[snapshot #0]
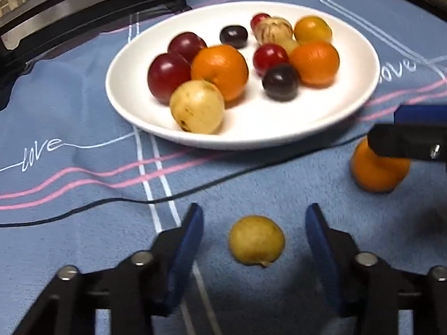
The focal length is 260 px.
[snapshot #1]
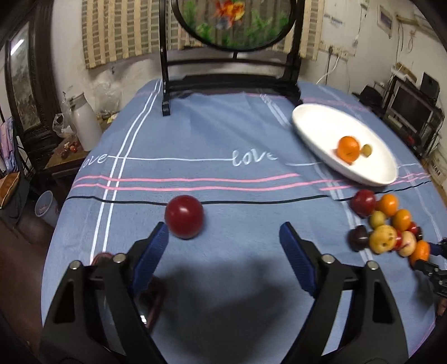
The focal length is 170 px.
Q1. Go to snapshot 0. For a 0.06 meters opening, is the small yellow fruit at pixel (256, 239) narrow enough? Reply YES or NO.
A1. YES

